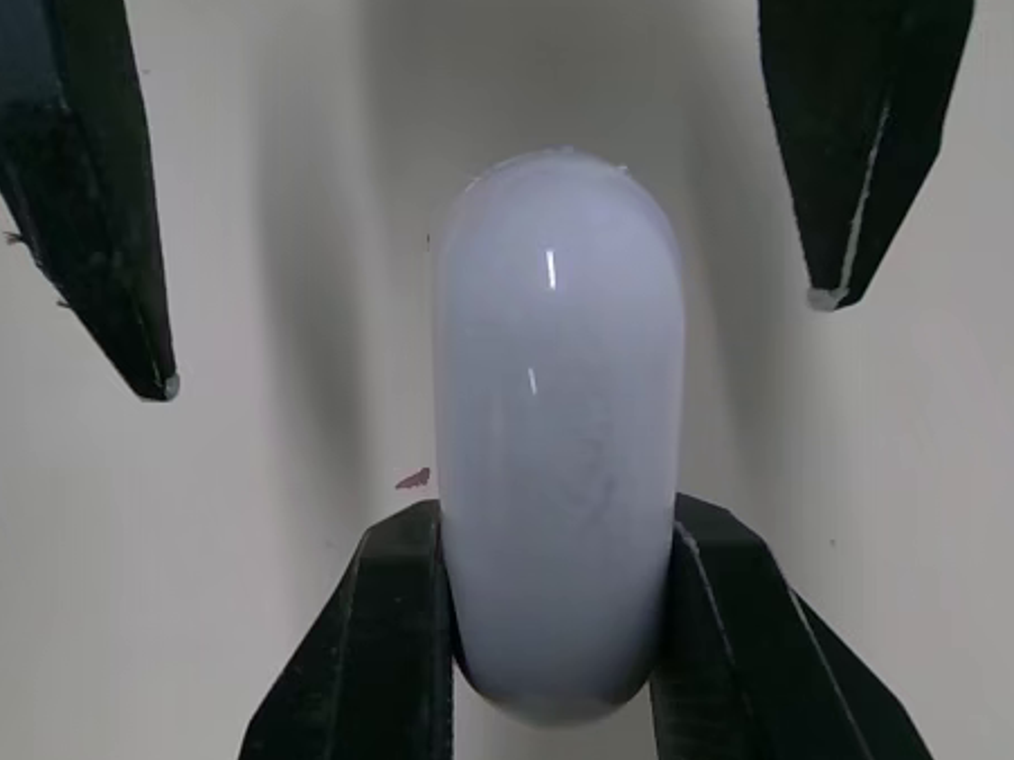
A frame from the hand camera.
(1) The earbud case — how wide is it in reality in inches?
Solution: 0.8
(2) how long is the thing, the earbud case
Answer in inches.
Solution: 1.9
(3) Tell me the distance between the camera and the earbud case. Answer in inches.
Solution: 2.7
